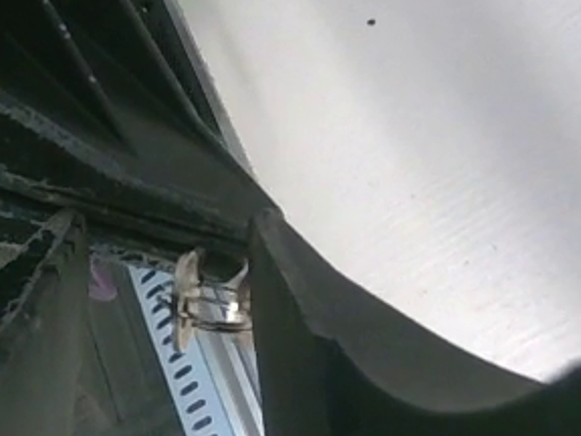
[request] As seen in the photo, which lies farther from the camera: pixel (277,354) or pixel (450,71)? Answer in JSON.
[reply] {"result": "pixel (450,71)"}
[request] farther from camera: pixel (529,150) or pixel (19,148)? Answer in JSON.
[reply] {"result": "pixel (529,150)"}
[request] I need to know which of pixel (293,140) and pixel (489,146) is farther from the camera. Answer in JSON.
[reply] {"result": "pixel (293,140)"}
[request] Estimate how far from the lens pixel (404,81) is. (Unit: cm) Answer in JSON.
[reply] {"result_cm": 41.5}
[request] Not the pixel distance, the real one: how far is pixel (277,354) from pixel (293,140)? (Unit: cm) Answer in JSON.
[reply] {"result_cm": 35.0}
